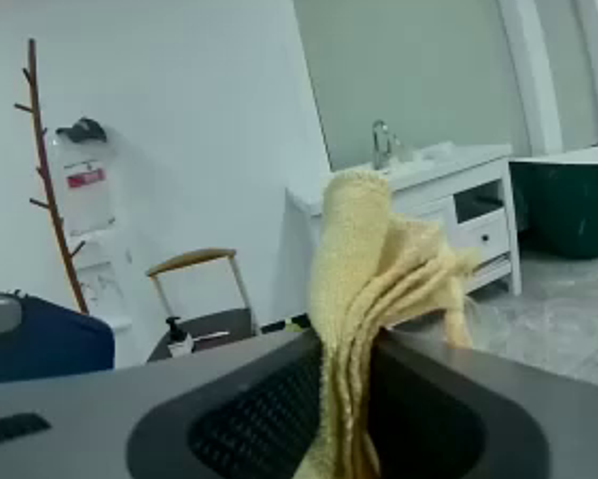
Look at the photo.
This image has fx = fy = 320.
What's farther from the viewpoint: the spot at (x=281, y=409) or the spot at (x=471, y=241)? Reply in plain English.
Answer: The spot at (x=471, y=241) is farther.
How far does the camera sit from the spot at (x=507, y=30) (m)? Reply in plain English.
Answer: Its depth is about 1.74m.
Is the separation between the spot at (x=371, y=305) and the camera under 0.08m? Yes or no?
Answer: No
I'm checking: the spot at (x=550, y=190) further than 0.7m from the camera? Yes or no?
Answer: Yes
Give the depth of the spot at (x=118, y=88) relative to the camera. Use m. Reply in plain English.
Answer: It's 1.45m away.
